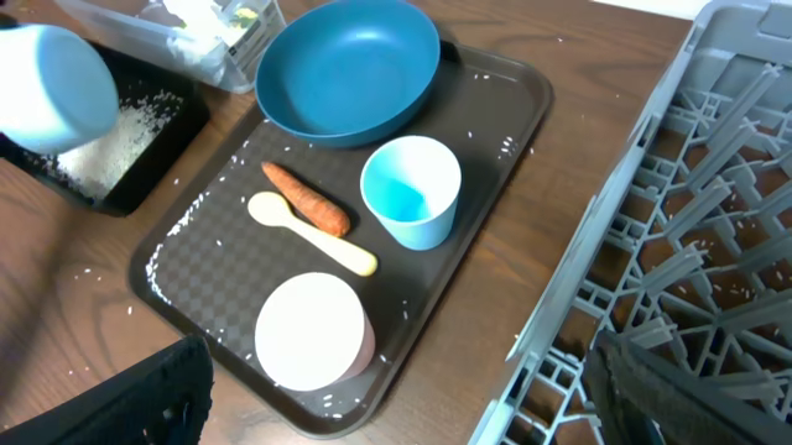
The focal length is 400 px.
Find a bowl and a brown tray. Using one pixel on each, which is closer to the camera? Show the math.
Bowl: pixel (348, 68), depth ≈ 47.2 cm
Brown tray: pixel (218, 265), depth ≈ 39.7 cm
Depths: 39.7 < 47.2
Closer: brown tray
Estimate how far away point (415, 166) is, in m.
0.335
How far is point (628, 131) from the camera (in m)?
0.382
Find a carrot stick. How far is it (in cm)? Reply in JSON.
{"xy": [319, 210], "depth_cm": 37.3}
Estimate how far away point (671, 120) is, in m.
0.363
